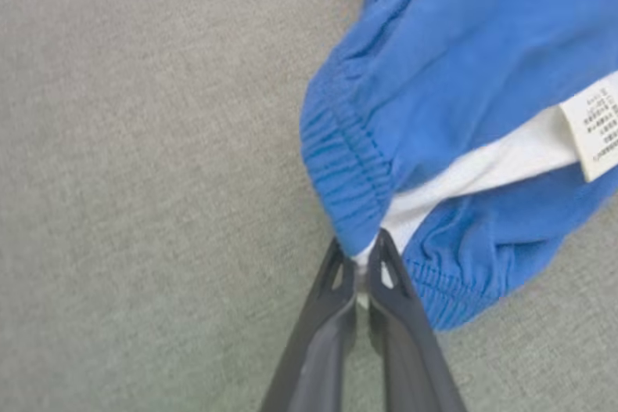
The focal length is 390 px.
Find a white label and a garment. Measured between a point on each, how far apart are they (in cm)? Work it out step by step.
White label: at (608, 139), depth ≈ 12.2 cm
Garment: at (496, 27), depth ≈ 10.5 cm
Difference across the image ≈ 5.1 cm
Depth difference = 12.2 − 10.5 = 1.7 cm
Total distance = √(difference across the image² + depth difference²) = √(5.1² + 1.7²) = 5.4 cm
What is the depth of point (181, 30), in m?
0.19
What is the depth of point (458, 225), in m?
0.13
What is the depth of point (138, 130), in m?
0.17
